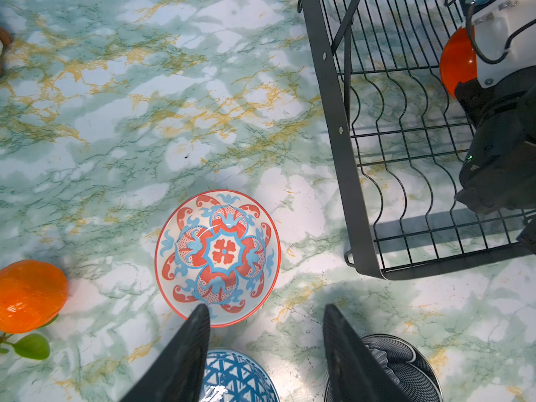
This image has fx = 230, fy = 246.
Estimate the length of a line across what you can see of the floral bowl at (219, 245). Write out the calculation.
True span ≈ 12.3 cm
Edges: (158, 239), (277, 275)
Span in the image = √((277 − 158)² + (275 − 239)²) = 124 px
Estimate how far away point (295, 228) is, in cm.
29.3
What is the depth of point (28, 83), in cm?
29.8
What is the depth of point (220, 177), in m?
0.298
